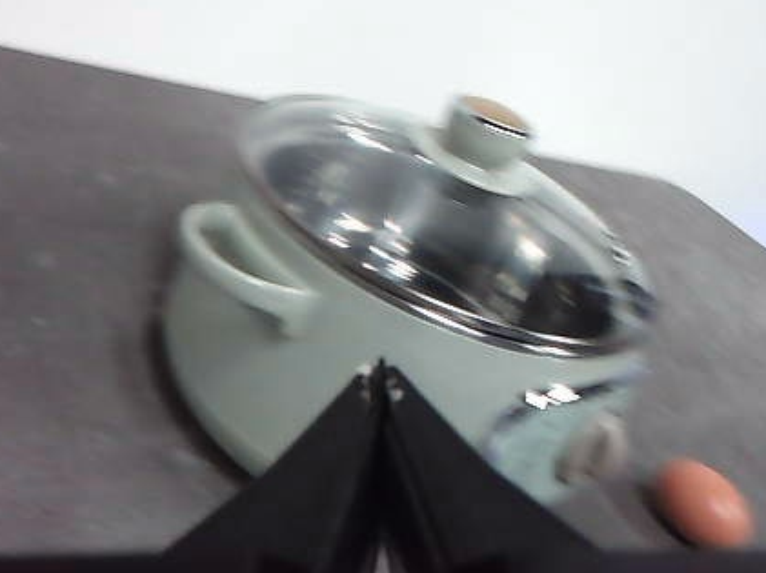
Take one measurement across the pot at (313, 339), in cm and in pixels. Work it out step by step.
True span ≈ 24.4 cm
Edge pixels: (177, 265), (653, 315)
Span in the image = √((653 − 177)² + (315 − 265)²) = 479 px
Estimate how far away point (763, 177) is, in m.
1.344
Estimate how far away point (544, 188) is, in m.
0.518
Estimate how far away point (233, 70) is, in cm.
87.6
